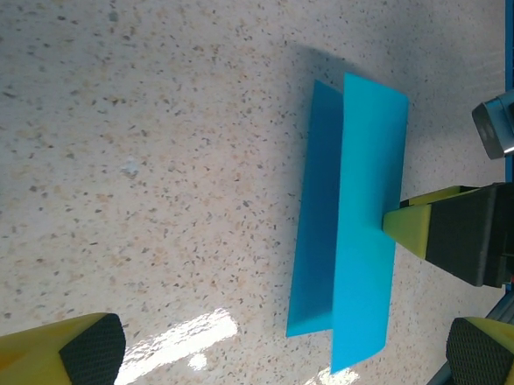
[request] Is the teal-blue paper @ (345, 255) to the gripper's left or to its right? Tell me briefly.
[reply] Going by the photo, right.
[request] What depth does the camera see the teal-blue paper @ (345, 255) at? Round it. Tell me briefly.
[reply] Looks like 22 cm.
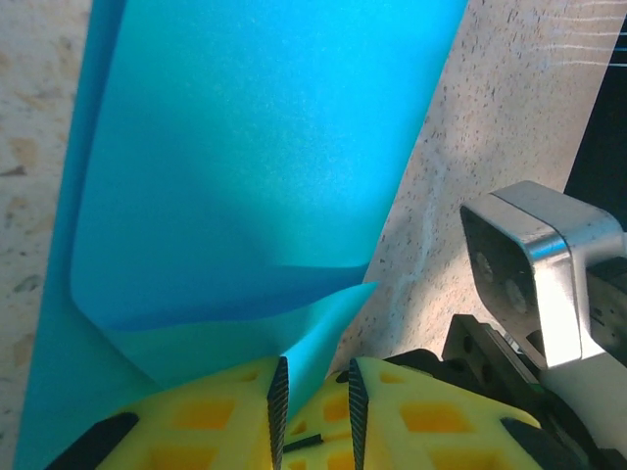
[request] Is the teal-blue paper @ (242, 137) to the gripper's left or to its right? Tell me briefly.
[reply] Going by the photo, left.
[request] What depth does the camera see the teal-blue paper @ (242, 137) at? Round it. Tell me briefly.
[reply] Looks like 8 cm.
